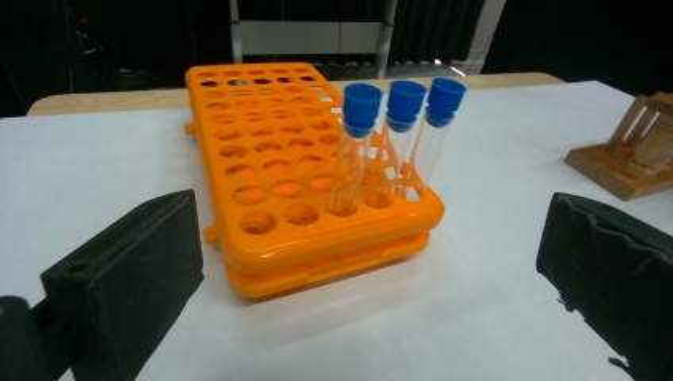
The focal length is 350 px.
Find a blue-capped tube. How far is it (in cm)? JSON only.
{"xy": [362, 94], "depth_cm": 14.7}
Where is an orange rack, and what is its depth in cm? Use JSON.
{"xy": [265, 127], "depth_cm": 25.1}
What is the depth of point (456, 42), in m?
2.415
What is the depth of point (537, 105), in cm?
46.5
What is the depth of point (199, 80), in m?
0.301
